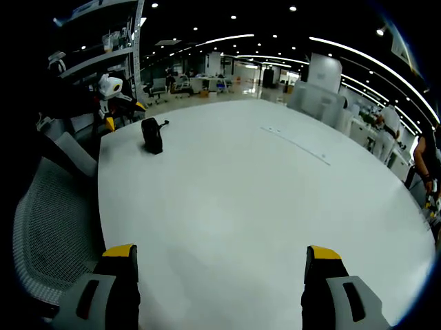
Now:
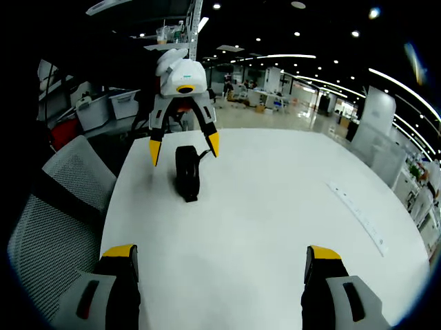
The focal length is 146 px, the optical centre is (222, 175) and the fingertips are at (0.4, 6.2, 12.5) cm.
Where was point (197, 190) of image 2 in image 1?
[161, 145]
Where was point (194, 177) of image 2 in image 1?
[158, 137]
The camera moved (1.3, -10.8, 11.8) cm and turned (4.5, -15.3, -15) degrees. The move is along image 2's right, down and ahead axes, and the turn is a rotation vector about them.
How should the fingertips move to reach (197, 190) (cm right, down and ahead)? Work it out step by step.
Same point in image 1: (161, 145)
Lens distortion: too large to triangulate
Depth by eye: about 28.5 cm
Right of the camera = (x - centre x) * depth / focal length = (197 - 222) * 28.5 / 146 = -4.9 cm
Down from the camera = (y - centre y) * depth / focal length = (190 - 175) * 28.5 / 146 = 2.9 cm
Offset = (right, down, depth) - fingertips = (-4.9, 2.9, 28.5) - (0.4, 6.2, 12.5) = (-5.3, -3.3, 16.0) cm
Would closing now pinch that exact spot? no
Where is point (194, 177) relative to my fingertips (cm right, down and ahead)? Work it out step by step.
Same point in image 1: (158, 137)
Lens distortion: too large to triangulate
Depth by eye: about 28.0 cm
Right of the camera = (x - centre x) * depth / focal length = (194 - 222) * 28.0 / 146 = -5.4 cm
Down from the camera = (y - centre y) * depth / focal length = (177 - 175) * 28.0 / 146 = 0.4 cm
Offset = (right, down, depth) - fingertips = (-5.4, 0.4, 28.0) - (0.4, 6.2, 12.5) = (-5.8, -5.8, 15.5) cm
Would closing now pinch that exact spot? no
